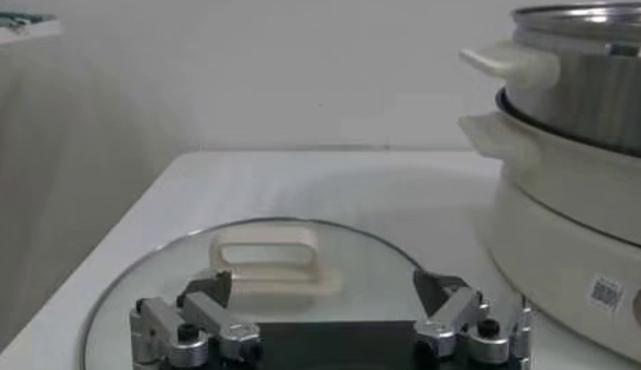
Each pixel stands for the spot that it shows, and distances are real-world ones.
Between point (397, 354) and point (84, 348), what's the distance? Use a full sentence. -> The distance from point (397, 354) to point (84, 348) is 0.273m.
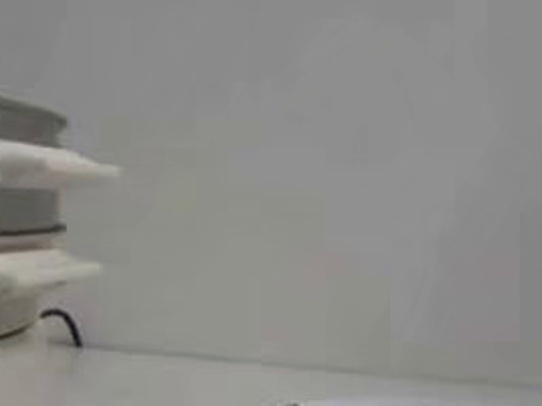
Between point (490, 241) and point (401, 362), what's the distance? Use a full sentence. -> The distance from point (490, 241) to point (401, 362) is 0.162m.
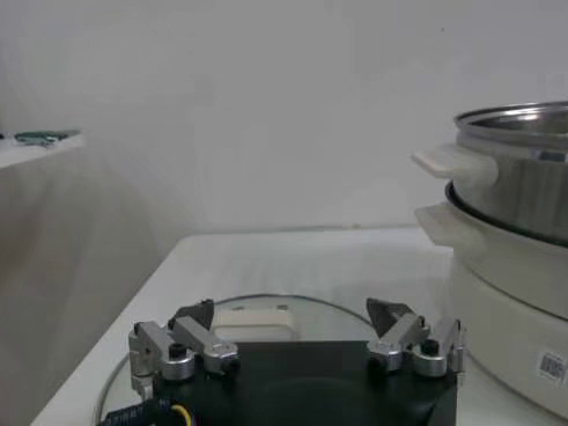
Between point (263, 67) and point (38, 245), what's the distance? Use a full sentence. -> The distance from point (263, 67) to point (38, 245) is 0.582m.
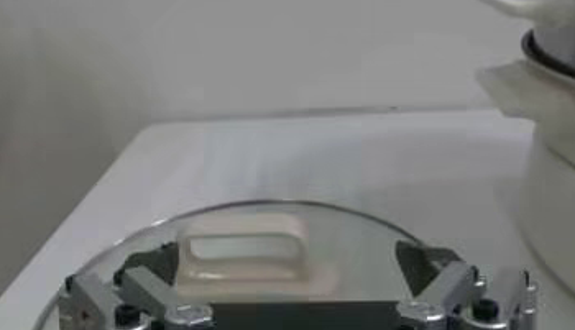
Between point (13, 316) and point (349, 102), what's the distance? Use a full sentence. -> The distance from point (13, 316) to point (349, 102) is 0.460m.
